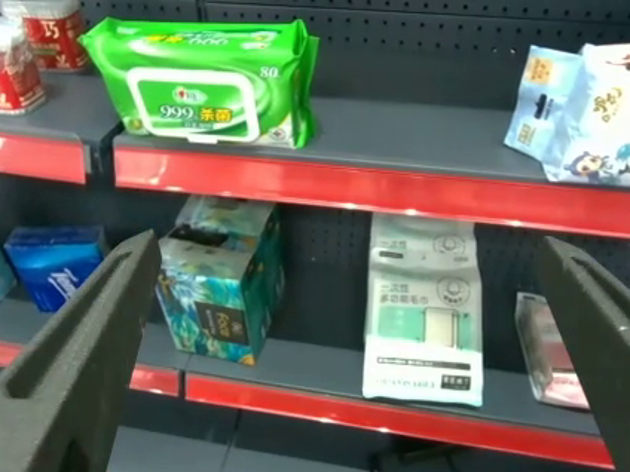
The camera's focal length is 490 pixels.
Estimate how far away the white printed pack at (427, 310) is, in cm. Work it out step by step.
Physical size ≈ 17.2 cm
Edges: (369, 307), (481, 313)
Size in pixels = √((481 - 369)² + (313 - 307)²) = 112 px
Distance from the camera = focal length × physical size / size in pixels = 490 × 17.2 / 112 = 75.2 cm
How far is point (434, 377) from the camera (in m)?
0.73
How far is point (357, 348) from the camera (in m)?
0.83
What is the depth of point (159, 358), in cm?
85.0
